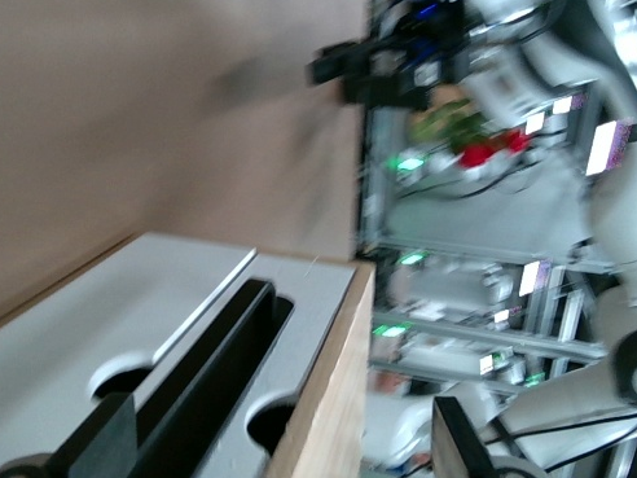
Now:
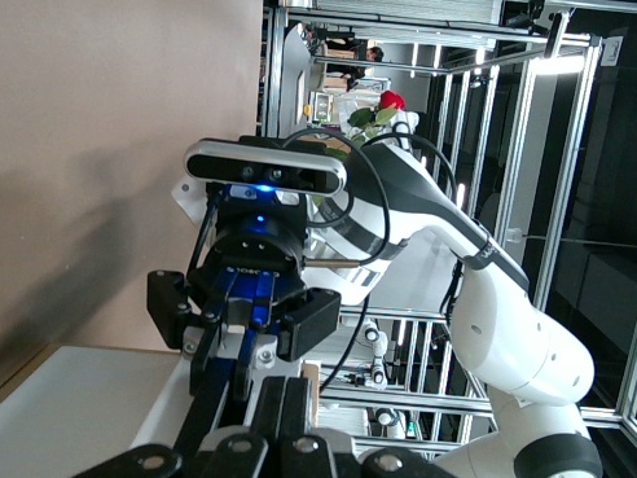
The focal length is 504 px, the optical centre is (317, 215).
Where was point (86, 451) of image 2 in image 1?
[148, 313]
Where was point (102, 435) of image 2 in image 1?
[164, 303]
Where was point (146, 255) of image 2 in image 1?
[237, 170]
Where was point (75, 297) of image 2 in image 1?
[162, 197]
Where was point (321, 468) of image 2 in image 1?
on the gripper
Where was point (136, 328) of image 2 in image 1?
[228, 237]
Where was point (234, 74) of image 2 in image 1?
out of view
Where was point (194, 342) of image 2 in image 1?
moved
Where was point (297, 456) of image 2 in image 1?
on the gripper
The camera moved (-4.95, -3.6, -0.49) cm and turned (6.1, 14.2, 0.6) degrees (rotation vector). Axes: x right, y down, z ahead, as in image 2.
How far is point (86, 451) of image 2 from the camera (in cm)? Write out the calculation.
Same point in image 1: (148, 313)
Lens distortion: small
Corrected for the turn = (148, 313) rotated by (-6.1, -14.2, -0.6) degrees = (-13, 390)
Disparity in x = -13 - 86 = -99 px
Pixels from centre = -13 - 317 = -330 px
Depth = (focal length · move right - pixels from centre · move ahead) / disparity = (504 · (-4.95) - (-330) · (-0.49)) / (-99) = (-2494.8 - 161.7) / (-99) = -2656.5 / (-99) = 26.8 cm
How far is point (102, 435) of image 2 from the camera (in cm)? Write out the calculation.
Same point in image 1: (164, 303)
Lens distortion: small
Corrected for the turn = (164, 303) rotated by (-6.1, -14.2, -0.6) degrees = (8, 377)
Disparity in x = 8 - 102 = -94 px
Pixels from centre = 8 - 317 = -309 px
Depth = (focal length · move right - pixels from centre · move ahead) / disparity = (504 · (-4.95) - (-309) · (-0.49)) / (-94) = (-2494.8 - 151.41) / (-94) = -2646.21 / (-94) = 28.2 cm
